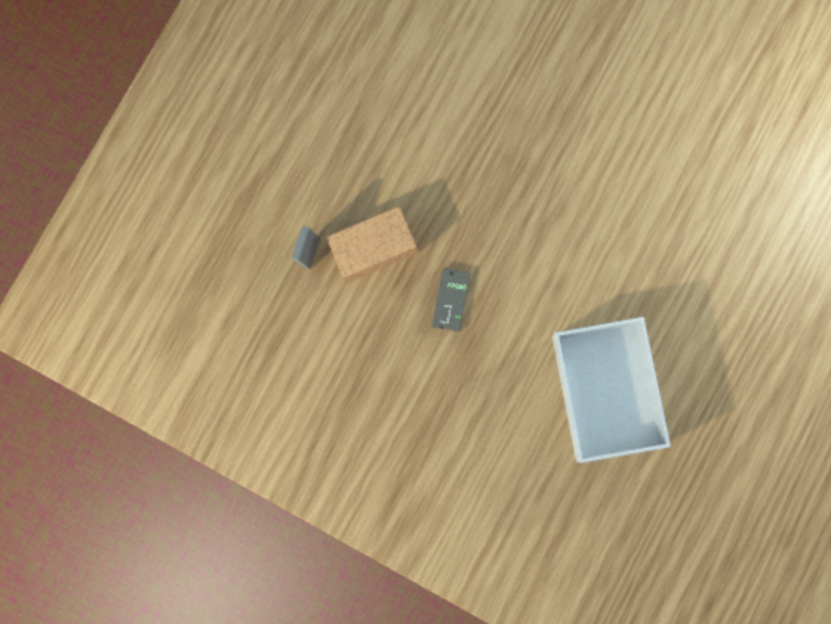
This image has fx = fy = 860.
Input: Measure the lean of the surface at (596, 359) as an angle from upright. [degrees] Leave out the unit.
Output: 90
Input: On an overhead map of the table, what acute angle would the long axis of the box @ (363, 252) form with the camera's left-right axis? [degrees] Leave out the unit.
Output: 23
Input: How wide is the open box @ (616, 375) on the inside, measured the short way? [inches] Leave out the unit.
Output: 4
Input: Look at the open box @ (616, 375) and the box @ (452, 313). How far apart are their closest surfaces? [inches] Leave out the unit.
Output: 4
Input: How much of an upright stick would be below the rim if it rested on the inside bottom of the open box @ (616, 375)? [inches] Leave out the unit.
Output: 2
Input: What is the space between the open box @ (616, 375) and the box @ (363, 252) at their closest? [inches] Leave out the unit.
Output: 7
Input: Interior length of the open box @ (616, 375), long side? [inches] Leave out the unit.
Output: 5
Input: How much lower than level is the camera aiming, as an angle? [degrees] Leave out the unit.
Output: 81
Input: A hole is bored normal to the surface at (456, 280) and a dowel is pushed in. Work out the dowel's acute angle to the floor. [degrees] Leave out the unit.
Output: 90
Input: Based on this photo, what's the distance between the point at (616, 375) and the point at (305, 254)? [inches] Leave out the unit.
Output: 15
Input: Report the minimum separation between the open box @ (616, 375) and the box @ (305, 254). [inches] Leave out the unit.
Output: 11
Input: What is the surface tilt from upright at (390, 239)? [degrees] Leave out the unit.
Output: 90
